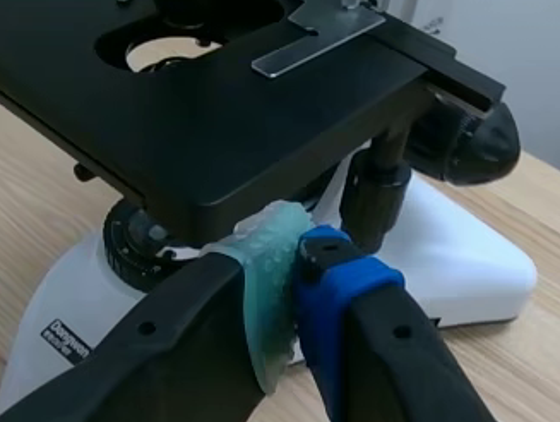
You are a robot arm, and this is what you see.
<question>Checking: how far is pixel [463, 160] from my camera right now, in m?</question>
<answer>Roughly 0.307 m.</answer>
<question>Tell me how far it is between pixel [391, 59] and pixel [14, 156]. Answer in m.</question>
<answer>Roughly 0.305 m in a straight line.</answer>
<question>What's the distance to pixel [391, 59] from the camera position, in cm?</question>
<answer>It's 24.3 cm away.</answer>
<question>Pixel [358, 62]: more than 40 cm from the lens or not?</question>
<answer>nope</answer>
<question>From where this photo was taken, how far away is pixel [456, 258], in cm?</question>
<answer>I'd estimate 36.5 cm.</answer>
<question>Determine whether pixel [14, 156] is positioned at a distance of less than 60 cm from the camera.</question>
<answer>yep</answer>
